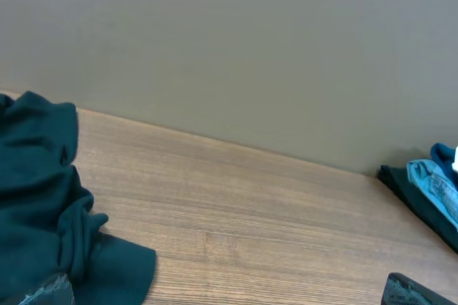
If you want to line up with the black garment at column 7, row 227, is it a left or a right move?
left
From this vantage point, how far off is the black garment at column 7, row 227 in cm? Number only.
23.5
